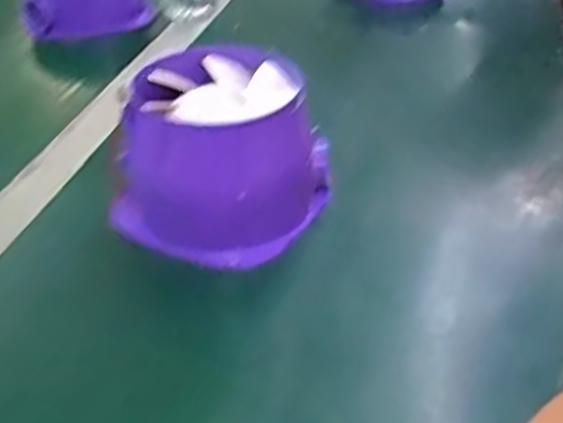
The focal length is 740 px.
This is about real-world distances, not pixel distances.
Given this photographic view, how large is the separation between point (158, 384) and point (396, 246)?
0.174 m

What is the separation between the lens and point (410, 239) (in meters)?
0.493

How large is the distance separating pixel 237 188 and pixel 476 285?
162mm

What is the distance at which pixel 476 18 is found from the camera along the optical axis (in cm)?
84.9

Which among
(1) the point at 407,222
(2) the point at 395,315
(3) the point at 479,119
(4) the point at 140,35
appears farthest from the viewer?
(4) the point at 140,35

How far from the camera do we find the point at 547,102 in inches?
25.03

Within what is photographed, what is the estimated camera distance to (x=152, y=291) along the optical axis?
1.536ft

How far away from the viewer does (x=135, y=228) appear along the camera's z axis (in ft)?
1.668

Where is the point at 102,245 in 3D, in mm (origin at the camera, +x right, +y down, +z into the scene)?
(-111, 20, 480)

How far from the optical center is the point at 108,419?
0.403 metres

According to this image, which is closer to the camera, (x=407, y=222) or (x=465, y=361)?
(x=465, y=361)

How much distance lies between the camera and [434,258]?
1.566ft

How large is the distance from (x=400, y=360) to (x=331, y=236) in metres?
0.114

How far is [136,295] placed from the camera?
461 millimetres

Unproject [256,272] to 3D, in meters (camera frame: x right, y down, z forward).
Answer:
(-0.016, 0.041, 0.504)

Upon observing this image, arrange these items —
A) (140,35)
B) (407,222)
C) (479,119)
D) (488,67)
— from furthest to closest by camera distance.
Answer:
1. (140,35)
2. (488,67)
3. (479,119)
4. (407,222)

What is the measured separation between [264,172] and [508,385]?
0.196 metres

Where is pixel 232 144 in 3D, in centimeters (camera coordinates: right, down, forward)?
(-2.9, -4.1, 45.6)

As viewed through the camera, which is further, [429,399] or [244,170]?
[244,170]

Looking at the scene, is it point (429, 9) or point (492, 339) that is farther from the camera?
point (429, 9)

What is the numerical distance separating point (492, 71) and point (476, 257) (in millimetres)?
277

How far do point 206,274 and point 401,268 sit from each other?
126 millimetres

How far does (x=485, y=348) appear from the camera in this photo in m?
0.424
